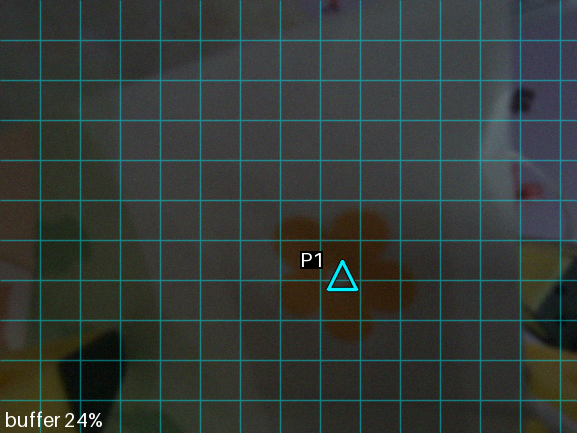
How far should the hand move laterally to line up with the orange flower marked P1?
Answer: right: 9 mm
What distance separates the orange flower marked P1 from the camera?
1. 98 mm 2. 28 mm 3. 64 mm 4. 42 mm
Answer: 3
